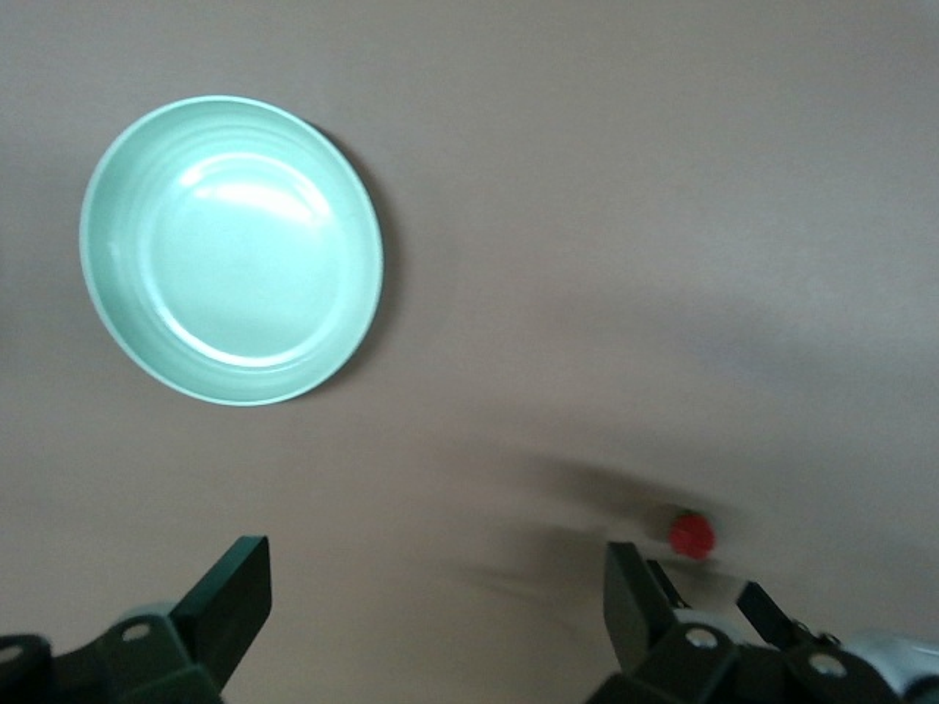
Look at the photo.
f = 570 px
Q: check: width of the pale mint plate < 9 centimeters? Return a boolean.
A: False
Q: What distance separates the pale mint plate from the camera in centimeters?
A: The camera is 38.3 centimeters from the pale mint plate.
